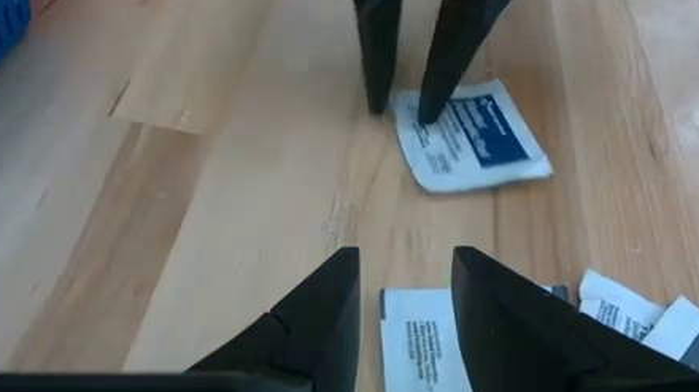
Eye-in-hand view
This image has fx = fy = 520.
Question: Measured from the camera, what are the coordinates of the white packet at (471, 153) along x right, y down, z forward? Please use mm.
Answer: (40, -12, 192)

